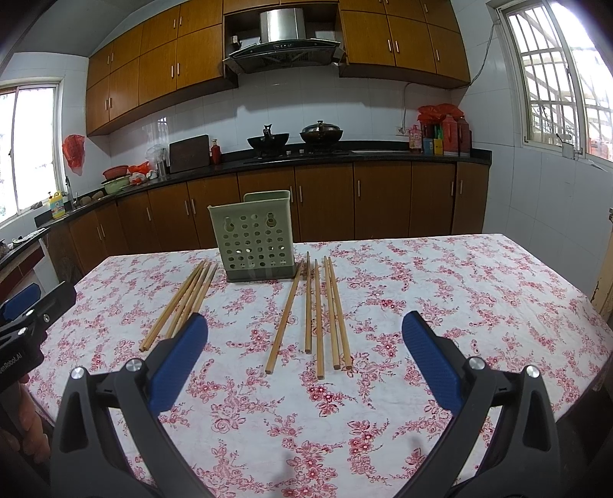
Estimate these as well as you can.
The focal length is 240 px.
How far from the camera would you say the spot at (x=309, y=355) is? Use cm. Around 24.9 cm.
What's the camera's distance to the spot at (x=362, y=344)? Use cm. Somewhere near 25.7 cm.
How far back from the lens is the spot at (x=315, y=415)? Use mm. The spot at (x=315, y=415) sits about 179 mm away.
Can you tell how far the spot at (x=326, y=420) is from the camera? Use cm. Approximately 17.3 cm.
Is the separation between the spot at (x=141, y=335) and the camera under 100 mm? no
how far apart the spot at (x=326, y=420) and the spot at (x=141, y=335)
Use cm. Approximately 28.5 cm.
